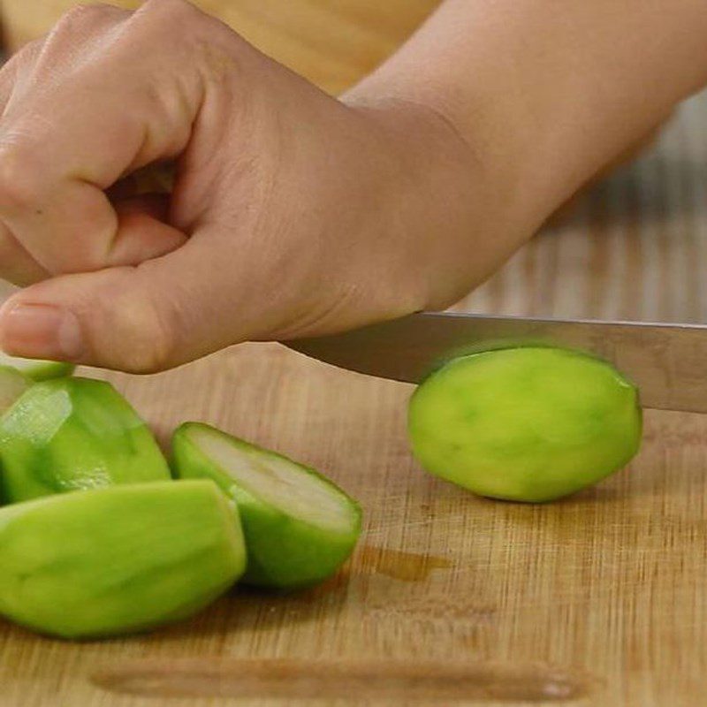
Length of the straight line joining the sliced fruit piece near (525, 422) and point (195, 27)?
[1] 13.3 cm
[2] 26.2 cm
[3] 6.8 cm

[1]

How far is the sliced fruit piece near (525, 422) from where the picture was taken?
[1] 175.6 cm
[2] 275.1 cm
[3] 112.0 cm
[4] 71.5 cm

[4]

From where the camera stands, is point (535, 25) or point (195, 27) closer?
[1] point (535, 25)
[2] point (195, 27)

[2]

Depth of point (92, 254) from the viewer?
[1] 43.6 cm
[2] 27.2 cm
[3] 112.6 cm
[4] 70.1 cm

[4]

